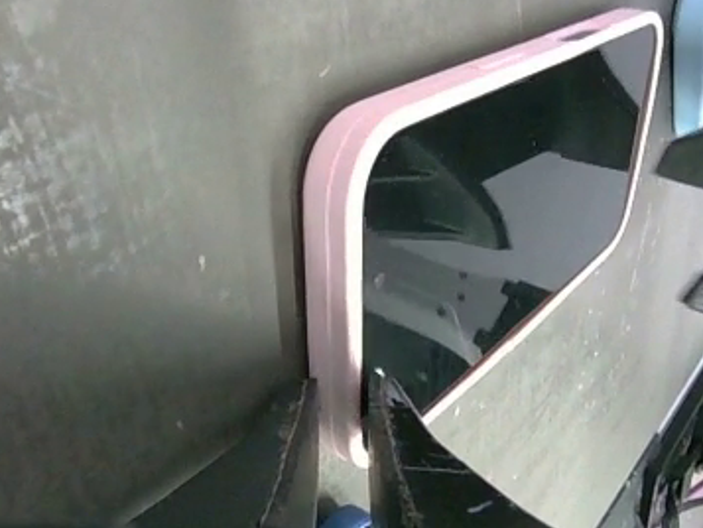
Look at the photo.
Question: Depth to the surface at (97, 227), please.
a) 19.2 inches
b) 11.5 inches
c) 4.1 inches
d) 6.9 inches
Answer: c)

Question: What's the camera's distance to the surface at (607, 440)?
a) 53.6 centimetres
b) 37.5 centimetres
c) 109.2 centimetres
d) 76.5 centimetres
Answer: b)

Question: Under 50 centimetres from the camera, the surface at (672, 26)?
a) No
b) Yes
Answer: b)

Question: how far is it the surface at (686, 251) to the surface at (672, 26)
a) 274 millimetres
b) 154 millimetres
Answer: b)

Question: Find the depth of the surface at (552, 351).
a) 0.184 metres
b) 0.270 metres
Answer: b)

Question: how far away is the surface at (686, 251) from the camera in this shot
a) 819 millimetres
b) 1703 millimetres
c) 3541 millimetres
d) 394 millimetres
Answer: d)

